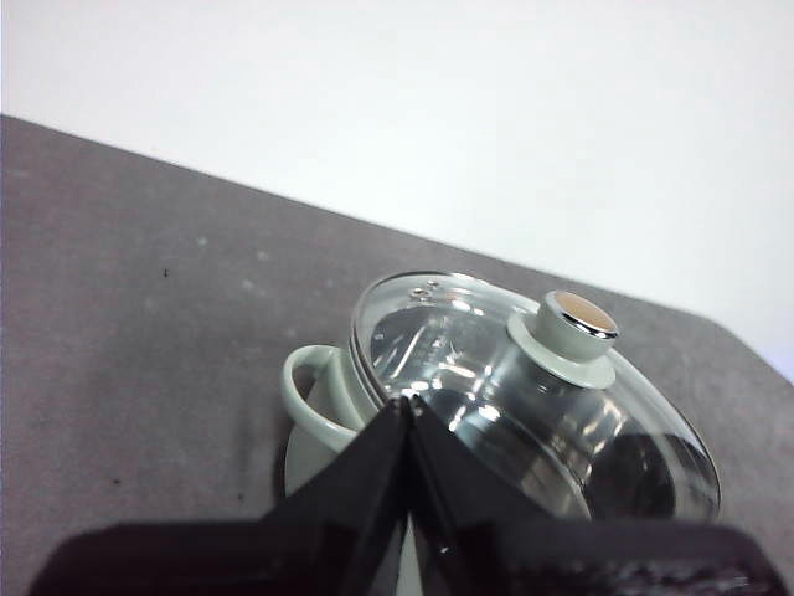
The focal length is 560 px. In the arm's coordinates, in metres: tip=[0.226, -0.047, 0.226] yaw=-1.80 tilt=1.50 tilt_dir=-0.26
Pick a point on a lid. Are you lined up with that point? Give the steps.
Lid: at (525, 378)
Where the gripper would land, going straight down: below the image
Gap right in the image ≈ 0.103 m
Gap up in the image ≈ 0.169 m
Image right, in the arm's axes = (cos(yaw), sin(yaw)) = (cos(-1.80), sin(-1.80)) = (-0.227, -0.974)
Image up, in the arm's axes = (-sin(yaw), cos(yaw)) = (0.974, -0.227)
Move = gap right × image right + gap up × image up = 0.103 × (-0.227, -0.974) + 0.169 × (0.974, -0.227) = (0.141, -0.139) m
Goal = tip + move = (0.226, -0.047) + (0.141, -0.139) = (0.367, -0.186) m
Distance to move = √(0.141² + (-0.139)²) = 0.198 m
Lined up (within 0.02 m)? 0.198 ≥ 0.02, so no
